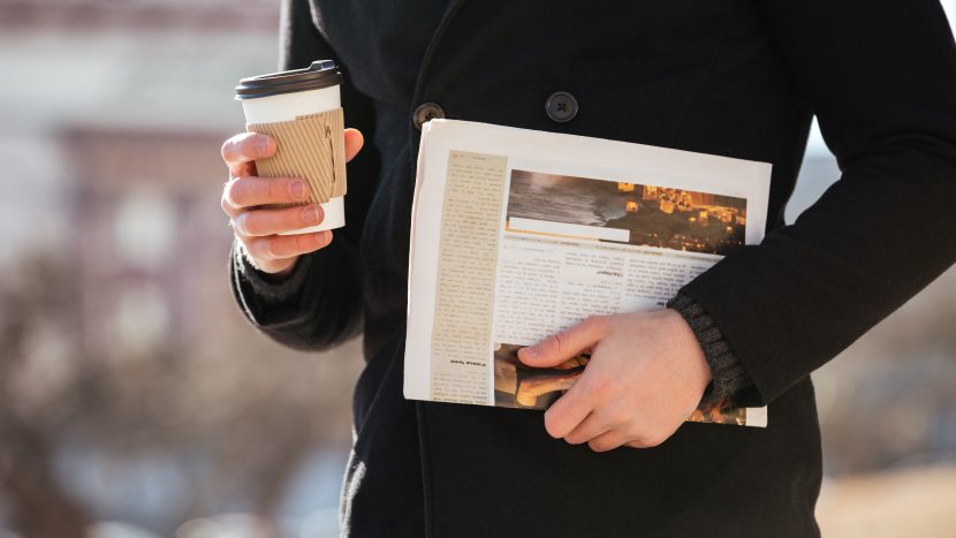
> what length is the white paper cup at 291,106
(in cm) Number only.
12.7
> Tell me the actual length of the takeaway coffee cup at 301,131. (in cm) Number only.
12.7
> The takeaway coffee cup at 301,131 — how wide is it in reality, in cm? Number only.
7.3
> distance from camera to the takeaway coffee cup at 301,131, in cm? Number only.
111.6
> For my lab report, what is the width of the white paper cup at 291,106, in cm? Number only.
7.6
